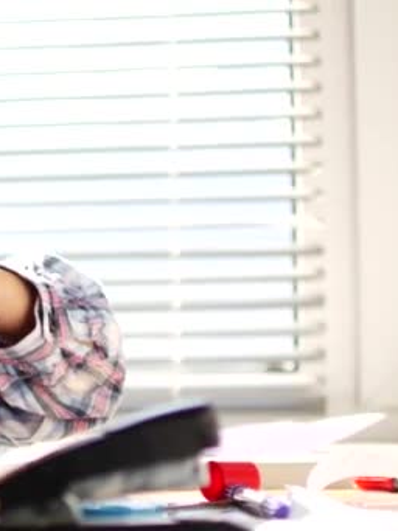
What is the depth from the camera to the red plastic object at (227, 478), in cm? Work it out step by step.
Opposite edges: (200, 487), (261, 487)
Real size across the line of sight ~ 3.1 cm
Apparent size = 261 - 200 = 61 px
Focal length ~ 2390 px
Depth = focal length * real size / apparent size = 2390 * 3.1 / 61 = 121.5 cm
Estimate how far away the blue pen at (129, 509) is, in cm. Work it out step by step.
Opposite edges: (81, 511), (166, 508)
Real size across the line of sight ~ 4.0 cm
Apparent size = sqrt((166 - 81)**2 + (511 - 508)**2) = 85 px
Depth = focal length * real size / apparent size = 2390 * 4.0 / 85 = 112.5 cm
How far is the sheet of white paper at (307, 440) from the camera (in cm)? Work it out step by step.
Opposite edges: (220, 434), (383, 419)
Real size across the line of sight ~ 9.0 cm
Apparent size = sqrt((383 - 220)**2 + (434 - 419)**2) = 164 px
Depth = focal length * real size / apparent size = 2390 * 9.0 / 164 = 131.2 cm
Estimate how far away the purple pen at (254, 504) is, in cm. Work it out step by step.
Opposite edges: (225, 494), (291, 513)
Real size across the line of sight ~ 3.4 cm
Apparent size = sqrt((291 - 225)**2 + (513 - 494)**2) = 69 px
Depth = focal length * real size / apparent size = 2390 * 3.4 / 69 = 117.8 cm
